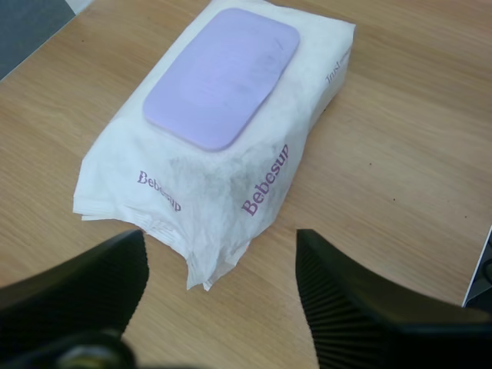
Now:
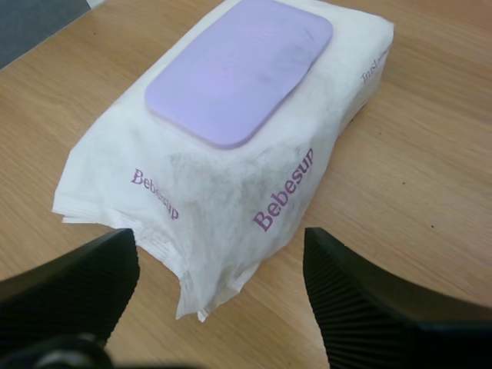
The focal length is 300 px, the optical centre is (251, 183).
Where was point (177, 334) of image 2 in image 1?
[187, 304]
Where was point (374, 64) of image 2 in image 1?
[337, 65]
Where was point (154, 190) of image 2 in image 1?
[157, 188]
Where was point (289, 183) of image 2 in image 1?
[269, 175]
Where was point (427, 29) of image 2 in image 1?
[391, 18]
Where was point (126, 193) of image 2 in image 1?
[134, 192]
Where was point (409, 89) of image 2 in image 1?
[374, 78]
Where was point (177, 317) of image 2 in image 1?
[187, 289]
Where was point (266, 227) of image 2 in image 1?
[252, 212]
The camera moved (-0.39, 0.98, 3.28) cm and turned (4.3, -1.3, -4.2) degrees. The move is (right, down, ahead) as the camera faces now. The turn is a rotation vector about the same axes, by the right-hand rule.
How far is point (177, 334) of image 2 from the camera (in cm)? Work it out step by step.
Match in image 1: (187, 304)
Lens distortion: small
Without the rotation = (187, 304) rotated by (-4.3, 1.3, 4.2) degrees = (182, 325)
Parallax in y = 325 - 334 = -9 px, too small to triangulate
Depth ≈ 17.0 cm
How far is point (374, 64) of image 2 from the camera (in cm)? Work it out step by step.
Match in image 1: (337, 65)
Lens distortion: small
Without the rotation = (337, 65) rotated by (-4.3, 1.3, 4.2) degrees = (350, 96)
Parallax in y = 96 - 64 = 32 px
Pixels from centre = 96 - 183 = -87 px
Depth = (focal length · move down - pixels from centre · move ahead) / parallax = (300 · 0.98 - (-87) · 3.28) / 32 = (294 - (-285.36)) / 32 = 579.36 / 32 = 18.1 cm
